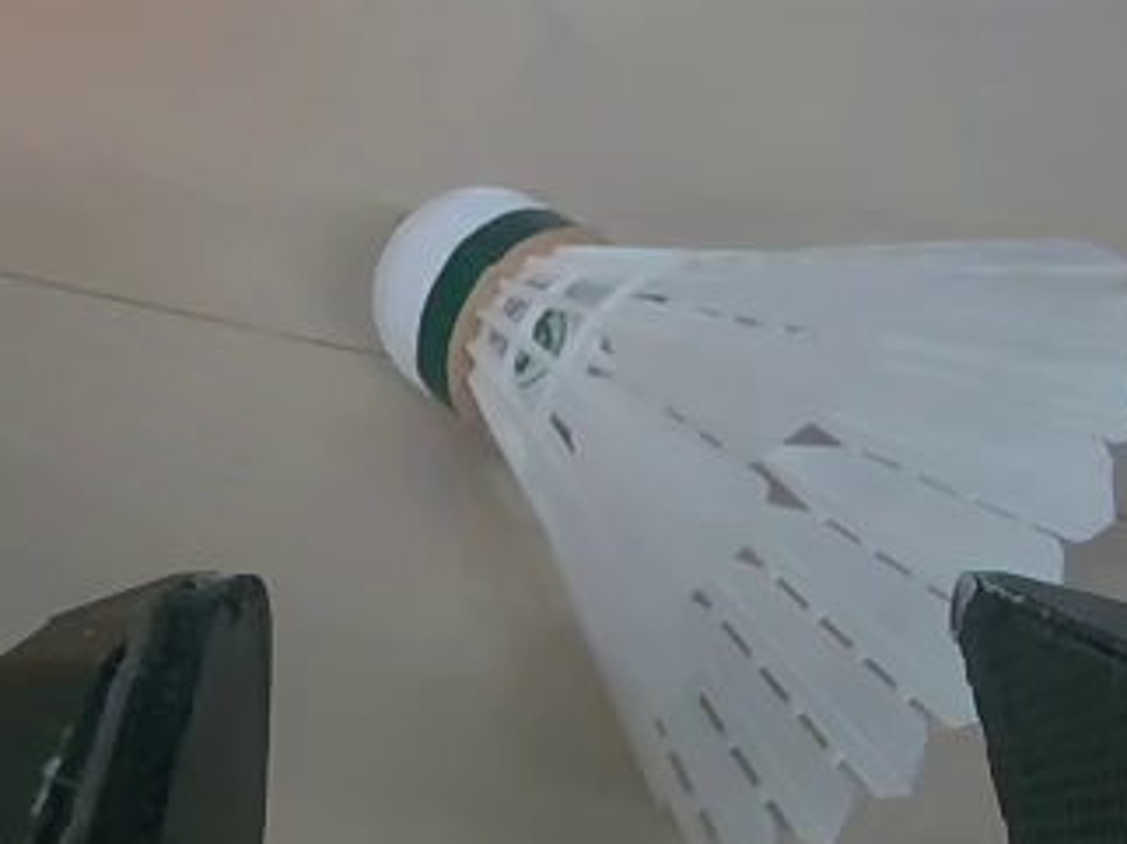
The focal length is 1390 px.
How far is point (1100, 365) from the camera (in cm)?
14.5
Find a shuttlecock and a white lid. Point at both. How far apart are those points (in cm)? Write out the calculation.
Shuttlecock: at (768, 453), depth: about 13.6 cm
White lid: at (425, 243), depth: about 14.3 cm
Offset in the image plane: about 4.0 cm
Depth offset = 14.3 - 13.6 = 0.7 cm
Straight-line distance = sqrt(offset in the image plane^2 + depth offset^2) = sqrt(4.0^2 + 0.7^2) = 4.1 cm
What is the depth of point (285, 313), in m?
0.149
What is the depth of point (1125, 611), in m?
0.090
